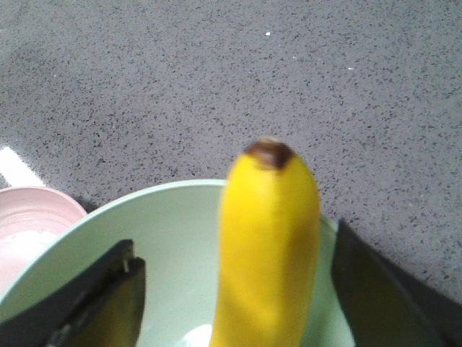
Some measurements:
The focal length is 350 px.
sideways offset of the banana at (271,246) from fingertips: right 1.0 cm
EE-frame vertical error the banana at (271,246): up 0.8 cm
